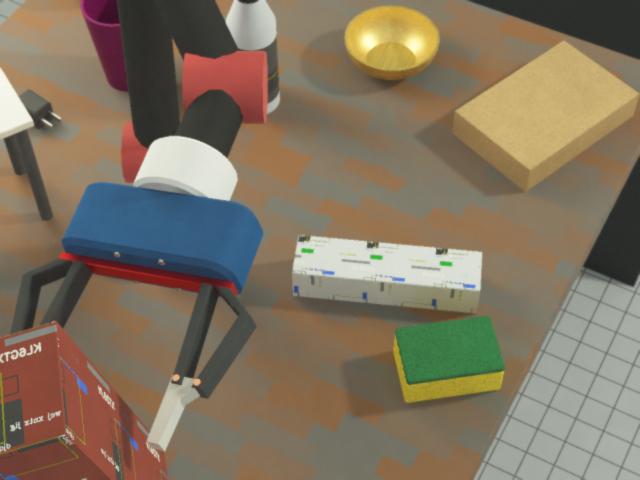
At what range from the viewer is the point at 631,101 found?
48.72 inches

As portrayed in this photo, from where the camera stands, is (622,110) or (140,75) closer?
(140,75)

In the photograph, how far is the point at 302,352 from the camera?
108.6 centimetres

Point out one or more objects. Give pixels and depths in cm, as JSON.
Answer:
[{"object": "box", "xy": [387, 274], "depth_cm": 109.2}]

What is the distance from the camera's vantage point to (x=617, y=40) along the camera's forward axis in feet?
5.56

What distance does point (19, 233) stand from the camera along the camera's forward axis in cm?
117.5

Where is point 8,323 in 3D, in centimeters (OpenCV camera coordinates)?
(-29.7, 8.0, 110.9)

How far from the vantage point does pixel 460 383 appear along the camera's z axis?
103.7 cm

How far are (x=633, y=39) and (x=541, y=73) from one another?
0.48 metres

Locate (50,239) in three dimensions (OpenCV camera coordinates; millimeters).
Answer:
(-272, -1, 1170)

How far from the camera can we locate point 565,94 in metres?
1.24

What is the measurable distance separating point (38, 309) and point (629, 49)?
38.86 inches

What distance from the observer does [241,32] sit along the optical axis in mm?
1180

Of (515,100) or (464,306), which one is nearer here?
(464,306)

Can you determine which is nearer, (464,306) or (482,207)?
(464,306)

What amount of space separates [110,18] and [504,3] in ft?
2.31

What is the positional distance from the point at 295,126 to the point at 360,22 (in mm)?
155

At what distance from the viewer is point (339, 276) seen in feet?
3.58
